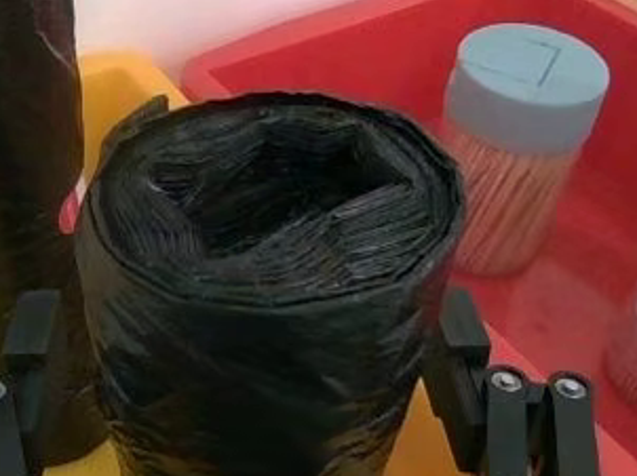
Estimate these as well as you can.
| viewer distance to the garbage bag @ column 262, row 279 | 10.8 cm |
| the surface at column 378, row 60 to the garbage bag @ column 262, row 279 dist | 26.2 cm |
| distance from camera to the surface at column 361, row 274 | 11.0 cm |
